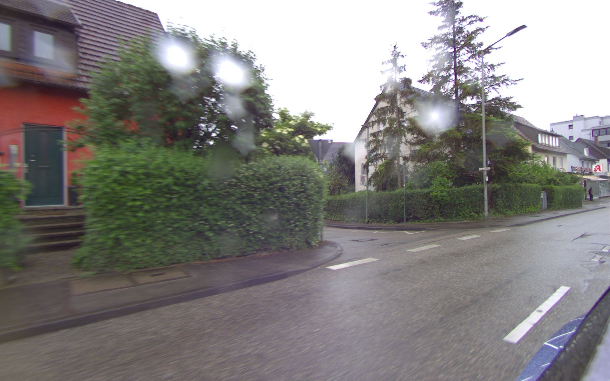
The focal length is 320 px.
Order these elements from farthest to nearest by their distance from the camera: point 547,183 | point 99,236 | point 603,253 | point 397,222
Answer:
point 547,183
point 397,222
point 603,253
point 99,236

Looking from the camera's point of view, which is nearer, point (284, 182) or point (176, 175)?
point (176, 175)

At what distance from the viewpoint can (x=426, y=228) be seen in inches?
559

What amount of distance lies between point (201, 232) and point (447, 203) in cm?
1337

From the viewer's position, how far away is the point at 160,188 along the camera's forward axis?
562 centimetres

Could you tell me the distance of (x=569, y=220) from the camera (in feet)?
49.6

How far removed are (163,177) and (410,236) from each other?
889cm

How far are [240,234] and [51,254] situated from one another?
407 cm

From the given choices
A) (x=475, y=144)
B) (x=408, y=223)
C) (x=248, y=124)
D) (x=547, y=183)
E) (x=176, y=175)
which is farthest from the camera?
(x=547, y=183)

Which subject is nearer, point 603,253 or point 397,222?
point 603,253

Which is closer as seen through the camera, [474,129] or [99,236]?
[99,236]

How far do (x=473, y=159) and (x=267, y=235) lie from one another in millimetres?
15477

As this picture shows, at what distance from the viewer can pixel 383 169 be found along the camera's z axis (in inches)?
837

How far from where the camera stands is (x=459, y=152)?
17.5 meters

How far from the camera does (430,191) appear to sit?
1590cm

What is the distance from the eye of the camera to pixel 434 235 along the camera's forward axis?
11.2 meters

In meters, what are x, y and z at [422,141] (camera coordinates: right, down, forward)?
(8.26, -2.94, 21.41)

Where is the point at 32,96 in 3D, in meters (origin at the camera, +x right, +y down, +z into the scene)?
(-7.30, -2.36, 8.60)

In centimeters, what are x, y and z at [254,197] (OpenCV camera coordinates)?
(-101, 22, 690)

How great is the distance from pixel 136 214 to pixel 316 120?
23.5ft

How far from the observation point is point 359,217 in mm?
21411

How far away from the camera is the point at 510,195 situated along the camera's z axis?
59.0ft

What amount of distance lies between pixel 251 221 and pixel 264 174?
104 cm
